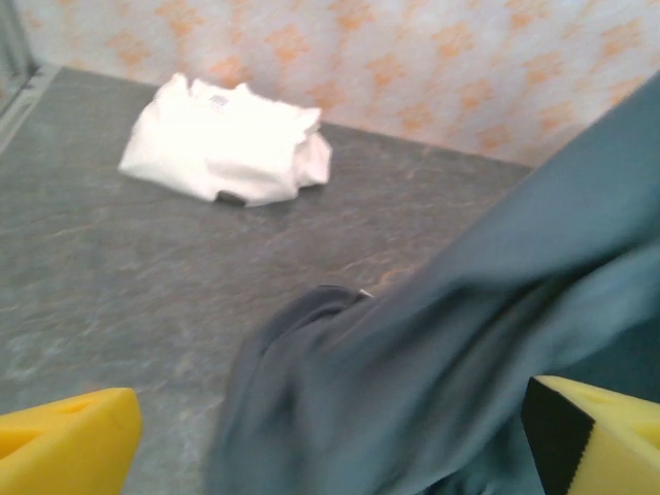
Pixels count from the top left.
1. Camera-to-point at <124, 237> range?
43.0cm.
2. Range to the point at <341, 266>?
48.2cm.
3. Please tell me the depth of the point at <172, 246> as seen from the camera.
44.0cm.
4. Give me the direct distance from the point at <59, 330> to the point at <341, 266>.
29.1cm.
